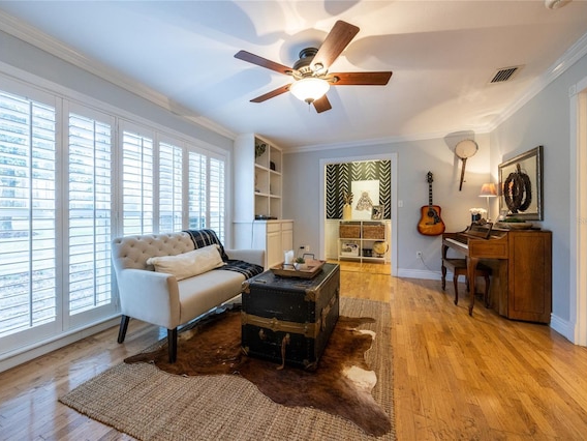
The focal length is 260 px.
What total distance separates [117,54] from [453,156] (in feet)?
14.6

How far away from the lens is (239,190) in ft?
13.6

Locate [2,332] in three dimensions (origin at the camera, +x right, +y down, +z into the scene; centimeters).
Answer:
(-192, 74, 161)

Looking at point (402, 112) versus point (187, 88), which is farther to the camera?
point (402, 112)

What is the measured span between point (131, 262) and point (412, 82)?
3.08 metres

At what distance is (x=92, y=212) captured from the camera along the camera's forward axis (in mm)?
2135

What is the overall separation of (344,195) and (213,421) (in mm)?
5362

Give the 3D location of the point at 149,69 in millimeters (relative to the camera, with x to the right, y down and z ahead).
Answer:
(-1309, -1360, 2269)

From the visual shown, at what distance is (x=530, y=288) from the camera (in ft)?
8.47

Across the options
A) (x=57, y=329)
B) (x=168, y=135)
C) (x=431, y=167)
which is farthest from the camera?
(x=431, y=167)

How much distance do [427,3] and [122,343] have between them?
3.22 m

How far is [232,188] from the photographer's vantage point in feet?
13.6

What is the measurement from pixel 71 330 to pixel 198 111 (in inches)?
103

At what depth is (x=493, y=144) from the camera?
150 inches

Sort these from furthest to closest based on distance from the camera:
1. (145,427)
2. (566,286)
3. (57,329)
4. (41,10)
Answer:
1. (566,286)
2. (57,329)
3. (41,10)
4. (145,427)

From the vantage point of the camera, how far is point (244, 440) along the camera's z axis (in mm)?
1162

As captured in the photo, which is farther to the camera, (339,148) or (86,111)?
(339,148)

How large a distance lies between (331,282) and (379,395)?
2.64 feet

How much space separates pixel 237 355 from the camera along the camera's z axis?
1857 mm

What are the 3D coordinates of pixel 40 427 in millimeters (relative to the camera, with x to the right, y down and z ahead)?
(-1237, 1008, 1202)

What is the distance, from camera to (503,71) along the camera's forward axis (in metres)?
2.44

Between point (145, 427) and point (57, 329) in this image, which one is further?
point (57, 329)

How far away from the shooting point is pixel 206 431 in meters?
1.21
